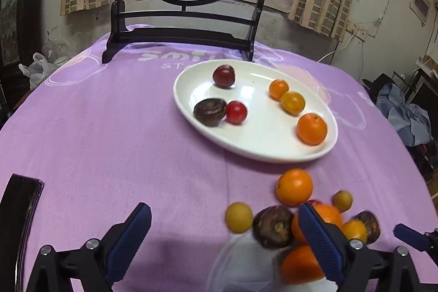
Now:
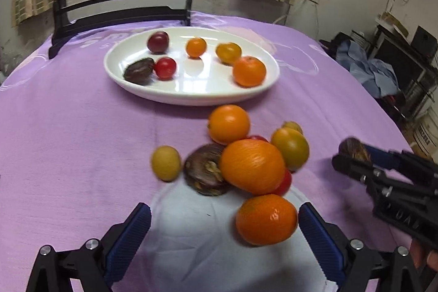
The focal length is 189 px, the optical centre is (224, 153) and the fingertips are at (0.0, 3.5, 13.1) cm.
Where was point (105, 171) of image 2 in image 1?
[176, 214]
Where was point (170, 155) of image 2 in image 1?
[246, 214]
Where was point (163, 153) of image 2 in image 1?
[239, 211]
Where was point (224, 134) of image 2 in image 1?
[292, 197]
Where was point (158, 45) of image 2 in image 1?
[225, 80]
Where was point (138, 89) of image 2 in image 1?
[211, 135]
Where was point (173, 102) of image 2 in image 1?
[245, 155]
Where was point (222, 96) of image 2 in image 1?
[288, 153]
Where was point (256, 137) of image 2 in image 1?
[316, 201]
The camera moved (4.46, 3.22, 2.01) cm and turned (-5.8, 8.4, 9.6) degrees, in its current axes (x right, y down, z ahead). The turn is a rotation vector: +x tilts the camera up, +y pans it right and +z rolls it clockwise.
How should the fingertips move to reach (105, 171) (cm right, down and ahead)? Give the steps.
Match in image 1: (176, 214)
Lens distortion: too large to triangulate
Estimated depth ~ 14.2 cm
Right of the camera ~ -10.4 cm
Down from the camera ~ 1.6 cm
Offset = (right, down, depth) - fingertips = (-10.4, 1.6, 14.2) - (0.0, 3.5, 13.1) = (-10.4, -1.9, 1.1) cm
Between the fingers? no
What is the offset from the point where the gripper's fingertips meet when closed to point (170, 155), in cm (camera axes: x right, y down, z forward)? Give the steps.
Match in image 1: (246, 214)
Lens distortion: small
Corrected for the turn = (246, 214) rotated by (5.8, -8.4, -9.6) degrees = (226, 191)
Shift in x = 226 - 170 = 56 px
Pixels from centre = 226 - 224 = 2 px
Depth = (focal length * move right - pixels from centre * move ahead) / shift = (189 * 4.46 - 2 * 2.01) / 56 = (842.94 - 4.02) / 56 = 838.92 / 56 = 15.0 cm
Right of the camera = (x - centre x) * depth / focal length = (170 - 224) * 15.0 / 189 = -4.3 cm
Down from the camera = (y - centre y) * depth / focal length = (155 - 153) * 15.0 / 189 = 0.2 cm
Offset = (right, down, depth) - fingertips = (-4.3, 0.2, 15.0) - (0.0, 3.5, 13.1) = (-4.3, -3.3, 1.9) cm
Between the fingers? no
